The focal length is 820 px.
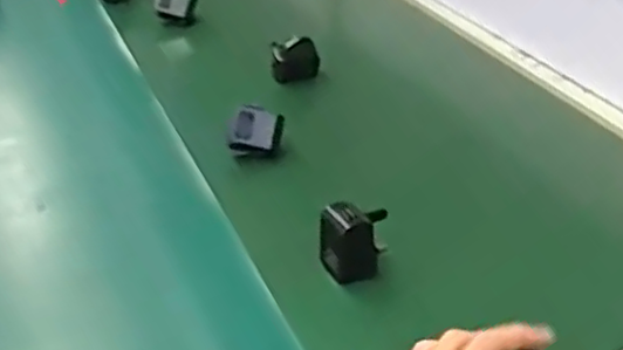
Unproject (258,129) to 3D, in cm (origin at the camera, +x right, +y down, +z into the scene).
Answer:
(-4.7, -4.1, 73.8)

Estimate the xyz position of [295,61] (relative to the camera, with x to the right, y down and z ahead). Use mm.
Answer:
(-17, -124, 903)

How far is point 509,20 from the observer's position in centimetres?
143.8

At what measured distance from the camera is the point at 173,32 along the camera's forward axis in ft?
3.47

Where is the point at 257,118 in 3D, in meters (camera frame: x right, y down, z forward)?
(-0.048, -0.050, 0.733)

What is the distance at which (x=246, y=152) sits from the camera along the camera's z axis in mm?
761

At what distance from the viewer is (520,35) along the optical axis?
1470 mm

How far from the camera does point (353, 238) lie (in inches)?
23.03

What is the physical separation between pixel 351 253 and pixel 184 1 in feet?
1.92

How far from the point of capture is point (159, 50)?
107.9 centimetres

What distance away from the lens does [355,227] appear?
582 millimetres

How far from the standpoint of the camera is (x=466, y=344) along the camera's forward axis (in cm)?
42.7

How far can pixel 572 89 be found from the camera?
897mm
